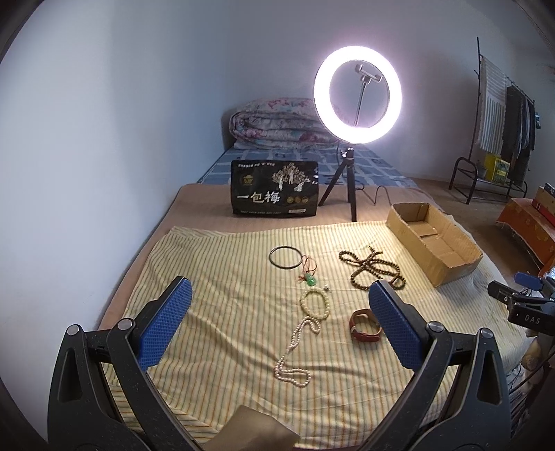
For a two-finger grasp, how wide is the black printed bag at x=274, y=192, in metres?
Approximately 0.148m.
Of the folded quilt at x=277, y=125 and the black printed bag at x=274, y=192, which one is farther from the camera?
The folded quilt.
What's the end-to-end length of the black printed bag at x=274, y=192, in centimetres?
Approximately 23.6cm.
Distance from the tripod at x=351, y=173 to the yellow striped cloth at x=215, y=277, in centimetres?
Approximately 43.2cm.
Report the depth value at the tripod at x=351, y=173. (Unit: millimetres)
Approximately 555mm.
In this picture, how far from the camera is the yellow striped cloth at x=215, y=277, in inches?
Approximately 15.5in.
